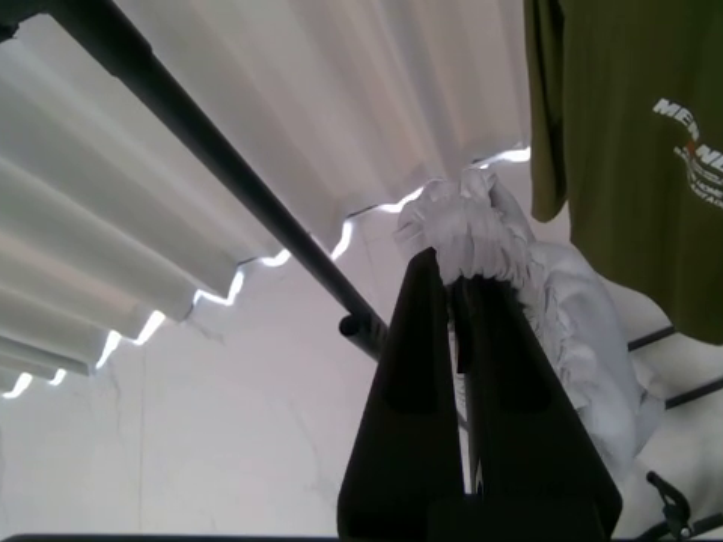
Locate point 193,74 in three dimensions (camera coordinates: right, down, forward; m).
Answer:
(-0.324, -0.385, 0.983)

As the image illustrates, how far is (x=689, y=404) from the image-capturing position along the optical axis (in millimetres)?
966

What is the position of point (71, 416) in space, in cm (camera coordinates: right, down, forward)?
(-91.7, 46.4, 163.1)

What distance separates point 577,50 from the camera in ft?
1.344

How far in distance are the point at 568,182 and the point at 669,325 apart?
686 millimetres

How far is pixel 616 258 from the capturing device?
0.626m

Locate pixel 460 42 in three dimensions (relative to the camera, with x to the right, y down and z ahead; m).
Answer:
(0.223, -0.512, 1.075)

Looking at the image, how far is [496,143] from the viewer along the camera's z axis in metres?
1.397

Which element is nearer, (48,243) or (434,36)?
(434,36)

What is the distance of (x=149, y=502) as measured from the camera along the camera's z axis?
4.499ft

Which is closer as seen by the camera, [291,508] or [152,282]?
[291,508]

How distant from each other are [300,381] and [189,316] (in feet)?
1.635

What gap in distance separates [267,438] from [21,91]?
94.2 centimetres

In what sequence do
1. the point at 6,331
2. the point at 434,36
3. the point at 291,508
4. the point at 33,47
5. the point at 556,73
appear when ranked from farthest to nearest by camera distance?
the point at 6,331 > the point at 291,508 > the point at 434,36 > the point at 33,47 > the point at 556,73

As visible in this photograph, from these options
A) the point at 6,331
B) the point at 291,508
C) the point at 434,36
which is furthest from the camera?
the point at 6,331

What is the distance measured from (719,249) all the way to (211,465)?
1.289 metres

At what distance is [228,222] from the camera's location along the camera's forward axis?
1420mm

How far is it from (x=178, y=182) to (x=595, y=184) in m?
1.015

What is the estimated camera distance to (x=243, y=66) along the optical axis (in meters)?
1.008

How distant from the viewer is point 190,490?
1339mm

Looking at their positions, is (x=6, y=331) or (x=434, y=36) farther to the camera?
(x=6, y=331)

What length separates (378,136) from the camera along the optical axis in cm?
125.7

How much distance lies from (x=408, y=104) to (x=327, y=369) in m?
0.724
